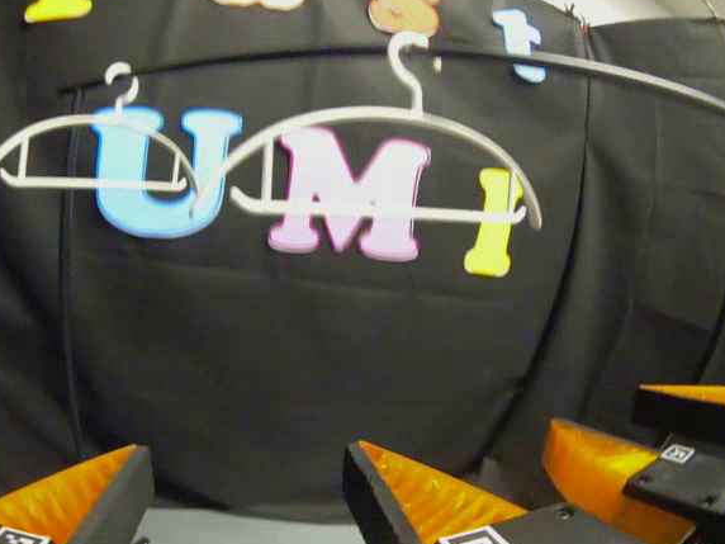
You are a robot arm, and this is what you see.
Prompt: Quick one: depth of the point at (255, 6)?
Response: Roughly 72.3cm.

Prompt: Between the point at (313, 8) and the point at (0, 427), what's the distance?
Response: Approximately 150.6cm.

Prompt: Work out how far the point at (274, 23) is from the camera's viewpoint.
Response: It's 75.0cm away.

